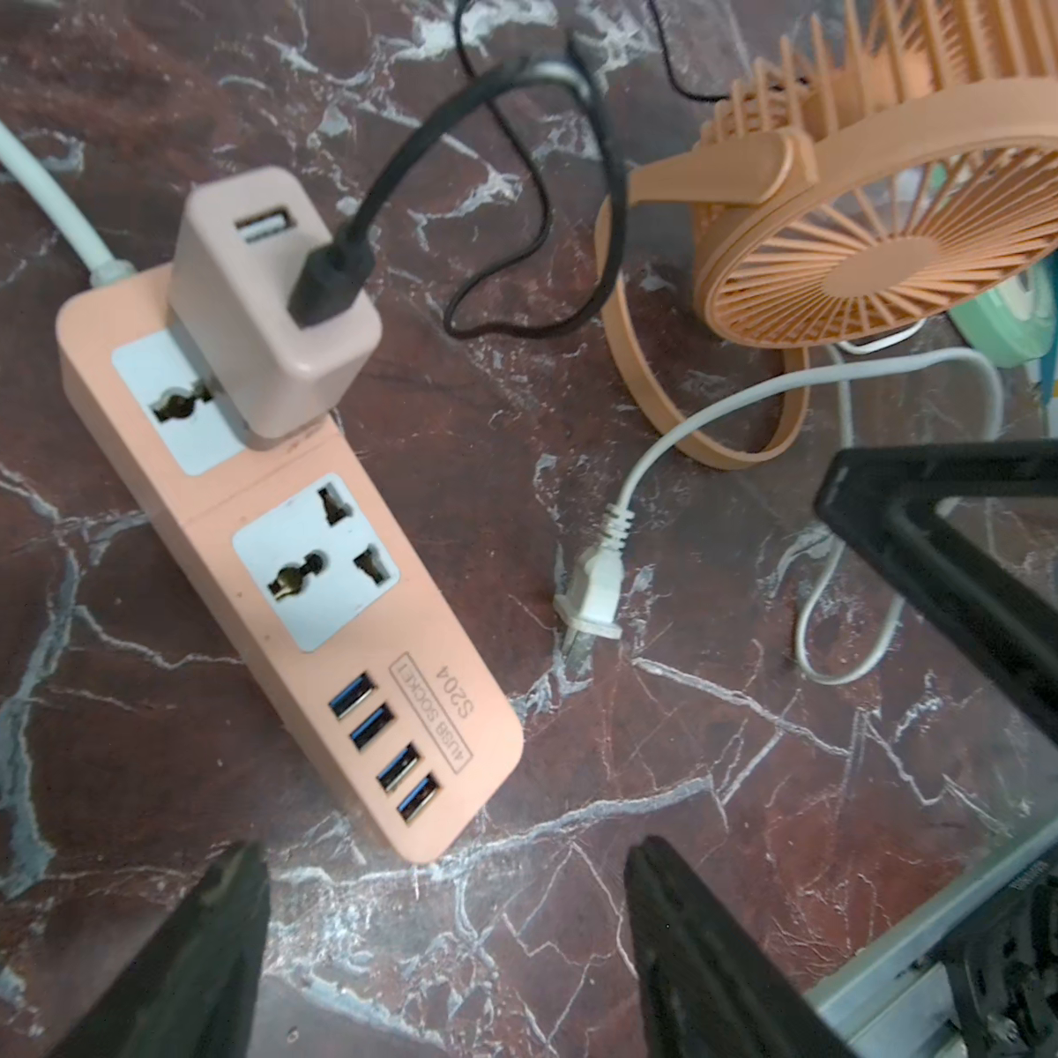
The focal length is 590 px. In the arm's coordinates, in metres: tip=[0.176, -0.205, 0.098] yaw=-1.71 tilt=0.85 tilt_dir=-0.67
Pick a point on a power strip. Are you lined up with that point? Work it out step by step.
Power strip: pixel (279, 531)
Going straight down, the gripper lands at: (289, 783)
Gap right in the picture ~ -0.014 m
Gap up in the picture ~ 0.062 m
Picture right, in the arm's axes = (cos(yaw), sin(yaw)) = (cos(-1.71), sin(-1.71)) = (-0.139, -0.990)
Picture up, in the arm's axes = (-sin(yaw), cos(yaw)) = (0.990, -0.139)
Move = gap right * picture right + gap up * picture up = -0.014 * (-0.139, -0.990) + 0.062 * (0.990, -0.139) = (0.063, 0.005) m
New position = tip + move = (0.176, -0.205) + (0.063, 0.005) = (0.239, -0.200) m
Length of the move = sqrt(0.063**2 + 0.005**2) = 0.063 m
Lined up (within 0.02 m)? 0.063 >= 0.02, so no
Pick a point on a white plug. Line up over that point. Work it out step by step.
White plug: pixel (591, 597)
Going straight down, the gripper lands at: (289, 783)
Gap right in the picture ~ 0.093 m
Gap up in the picture ~ 0.052 m
Picture right, in the arm's axes = (cos(yaw), sin(yaw)) = (cos(-1.71), sin(-1.71)) = (-0.139, -0.990)
Picture up, in the arm's axes = (-sin(yaw), cos(yaw)) = (0.990, -0.139)
Move = gap right * picture right + gap up * picture up = 0.093 * (-0.139, -0.990) + 0.052 * (0.990, -0.139) = (0.039, -0.099) m
New position = tip + move = (0.176, -0.205) + (0.039, -0.099) = (0.215, -0.304) m
Length of the move = sqrt(0.039**2 + (-0.099)**2) = 0.106 m
Lined up before the move (within 0.02 m)? 0.106 >= 0.02, so no
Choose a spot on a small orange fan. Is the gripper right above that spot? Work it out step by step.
Small orange fan: pixel (884, 178)
Going straight down, the gripper lands at: (289, 783)
Gap right in the picture ~ 0.150 m
Gap up in the picture ~ 0.171 m
Picture right, in the arm's axes = (cos(yaw), sin(yaw)) = (cos(-1.71), sin(-1.71)) = (-0.139, -0.990)
Picture up, in the arm's axes = (-sin(yaw), cos(yaw)) = (0.990, -0.139)
Move = gap right * picture right + gap up * picture up = 0.150 * (-0.139, -0.990) + 0.171 * (0.990, -0.139) = (0.148, -0.172) m
New position = tip + move = (0.176, -0.205) + (0.148, -0.172) = (0.324, -0.377) m
Length of the move = sqrt(0.148**2 + (-0.172)**2) = 0.227 m
Lined up (within 0.02 m)? 0.227 >= 0.02, so no
